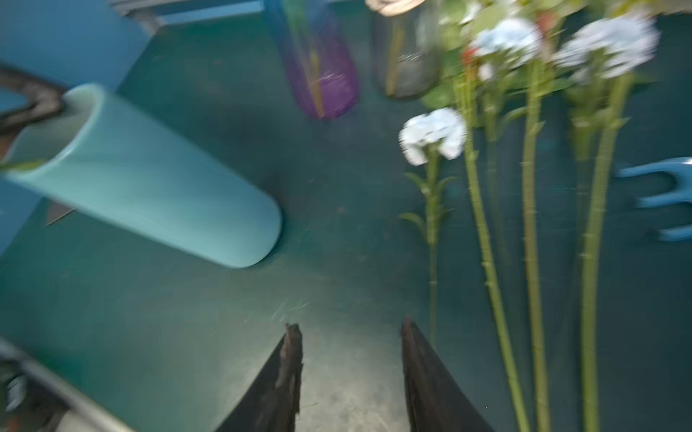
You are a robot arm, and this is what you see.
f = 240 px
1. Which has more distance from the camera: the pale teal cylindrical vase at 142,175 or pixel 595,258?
pixel 595,258
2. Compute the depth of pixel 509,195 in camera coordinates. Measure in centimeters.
28.2
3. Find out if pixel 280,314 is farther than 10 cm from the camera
Yes.
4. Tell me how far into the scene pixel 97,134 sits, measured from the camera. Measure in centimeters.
15.0
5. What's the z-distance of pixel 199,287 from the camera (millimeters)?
334
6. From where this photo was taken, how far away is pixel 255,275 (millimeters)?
321
